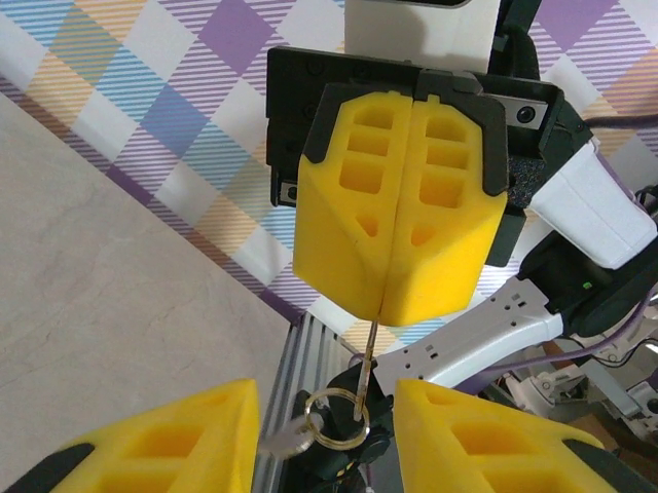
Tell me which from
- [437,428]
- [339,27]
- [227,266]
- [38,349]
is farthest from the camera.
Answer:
[227,266]

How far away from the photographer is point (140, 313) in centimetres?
48.2

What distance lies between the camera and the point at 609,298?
1.203 ft

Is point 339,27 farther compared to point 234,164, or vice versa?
point 234,164

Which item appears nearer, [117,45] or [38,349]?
[38,349]

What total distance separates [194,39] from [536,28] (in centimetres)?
51.4

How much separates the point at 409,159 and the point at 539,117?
0.235 feet

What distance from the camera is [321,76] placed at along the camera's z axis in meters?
0.135

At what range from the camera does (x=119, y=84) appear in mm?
661

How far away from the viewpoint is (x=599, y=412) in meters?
2.442

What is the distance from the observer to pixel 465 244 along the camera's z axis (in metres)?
0.087

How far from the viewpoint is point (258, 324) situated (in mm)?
638

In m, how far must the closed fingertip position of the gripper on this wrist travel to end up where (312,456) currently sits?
0.415

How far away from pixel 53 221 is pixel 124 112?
269 millimetres

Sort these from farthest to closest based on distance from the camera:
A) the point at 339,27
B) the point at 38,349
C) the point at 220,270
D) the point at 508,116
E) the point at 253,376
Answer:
the point at 220,270
the point at 339,27
the point at 253,376
the point at 38,349
the point at 508,116

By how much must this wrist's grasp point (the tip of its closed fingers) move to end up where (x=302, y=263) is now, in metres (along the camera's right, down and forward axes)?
(-0.006, -0.031, 0.012)

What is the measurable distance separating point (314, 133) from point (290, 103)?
4.5cm

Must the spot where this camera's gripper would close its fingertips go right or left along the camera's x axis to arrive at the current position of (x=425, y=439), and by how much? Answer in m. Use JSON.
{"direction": "right", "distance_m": 0.017}

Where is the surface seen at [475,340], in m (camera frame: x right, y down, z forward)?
(0.153, 0.093, 0.403)

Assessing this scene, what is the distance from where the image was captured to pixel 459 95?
4.59 inches

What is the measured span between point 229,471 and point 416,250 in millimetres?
54

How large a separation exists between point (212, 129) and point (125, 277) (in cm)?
29.7

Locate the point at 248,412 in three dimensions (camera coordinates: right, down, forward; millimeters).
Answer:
(-16, 34, 84)

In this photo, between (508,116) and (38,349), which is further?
(38,349)

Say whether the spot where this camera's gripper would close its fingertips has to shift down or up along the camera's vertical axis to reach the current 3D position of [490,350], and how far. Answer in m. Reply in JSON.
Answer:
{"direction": "down", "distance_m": 0.066}

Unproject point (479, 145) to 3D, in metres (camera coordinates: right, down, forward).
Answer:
(0.040, -0.026, 0.104)

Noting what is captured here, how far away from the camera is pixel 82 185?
582 millimetres
